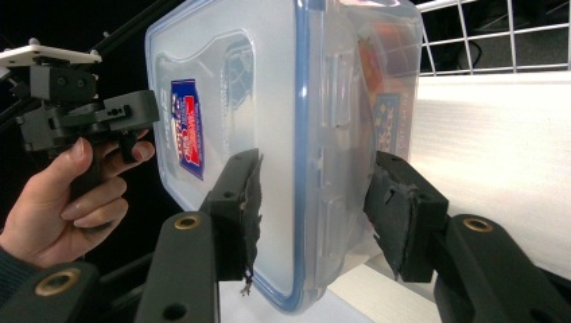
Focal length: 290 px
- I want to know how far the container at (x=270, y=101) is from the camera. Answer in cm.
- 9.7 centimeters
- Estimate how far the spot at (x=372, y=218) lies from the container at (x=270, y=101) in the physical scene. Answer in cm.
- 5.1 centimeters
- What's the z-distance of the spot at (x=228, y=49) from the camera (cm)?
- 13.5 centimeters
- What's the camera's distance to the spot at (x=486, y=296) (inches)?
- 2.0 inches
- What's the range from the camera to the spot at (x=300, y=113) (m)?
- 0.083 meters
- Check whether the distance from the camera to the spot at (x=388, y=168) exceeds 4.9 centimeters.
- yep
